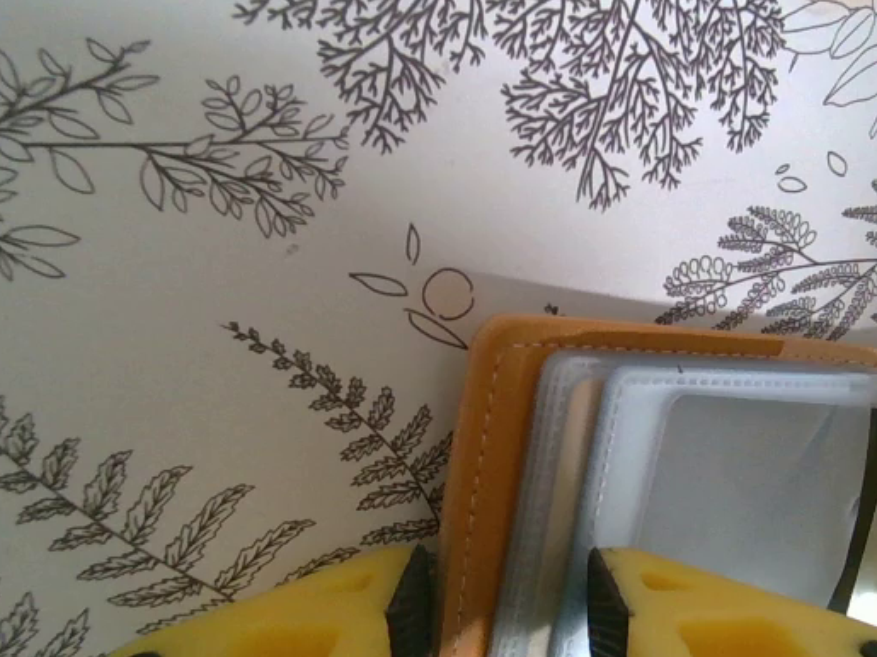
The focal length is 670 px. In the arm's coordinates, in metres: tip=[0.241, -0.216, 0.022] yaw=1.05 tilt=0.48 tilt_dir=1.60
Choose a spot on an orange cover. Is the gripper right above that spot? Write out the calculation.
Orange cover: pixel (472, 470)
Spot straight below the gripper: (510, 577)
Offset right in the picture: about -0.005 m
Offset up in the picture: about 0.018 m
Picture right, in the arm's axes = (cos(yaw), sin(yaw)) = (cos(1.05), sin(1.05)) = (0.498, 0.867)
Picture up, in the arm's axes = (-sin(yaw), cos(yaw)) = (-0.867, 0.498)
Move = offset right * picture right + offset up * picture up = -0.005 * (0.498, 0.867) + 0.018 * (-0.867, 0.498) = (-0.018, 0.005) m
Goal = tip + move = (0.241, -0.216) + (-0.018, 0.005) = (0.223, -0.211) m
Distance to move = sqrt((-0.018)^2 + 0.005^2) = 0.019 m
Lined up (within 0.02 m)? 0.019 < 0.02, so yes
